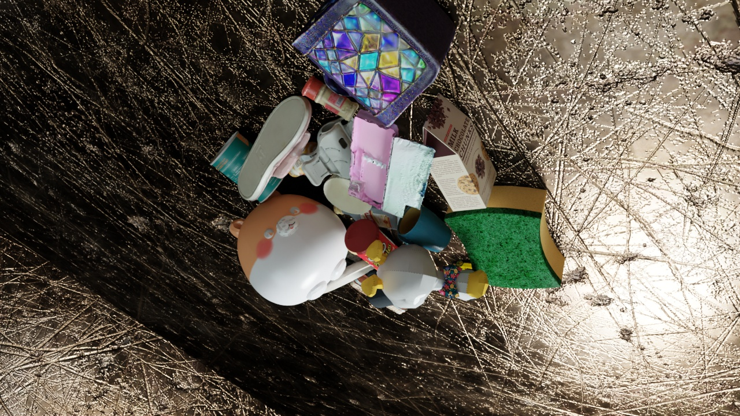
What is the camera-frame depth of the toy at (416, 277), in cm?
117.0
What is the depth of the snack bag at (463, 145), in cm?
97.2
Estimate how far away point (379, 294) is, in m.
1.403
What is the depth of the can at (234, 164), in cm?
123.6
